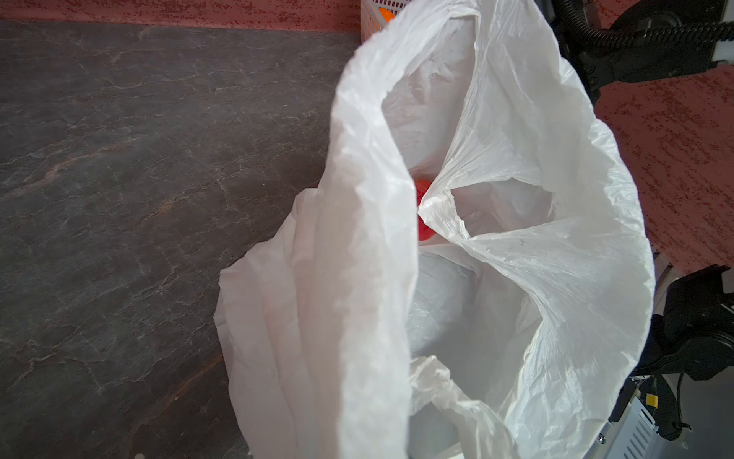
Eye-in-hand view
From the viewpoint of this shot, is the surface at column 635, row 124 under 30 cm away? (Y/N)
N.
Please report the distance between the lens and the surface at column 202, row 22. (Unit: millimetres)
481 mm.
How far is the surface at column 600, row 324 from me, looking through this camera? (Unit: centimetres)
16.0 cm.
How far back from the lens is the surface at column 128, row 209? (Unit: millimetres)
277 mm.
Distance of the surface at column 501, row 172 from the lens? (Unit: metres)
0.196 m.
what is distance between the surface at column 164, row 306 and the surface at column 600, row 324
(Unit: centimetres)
34.7 cm.
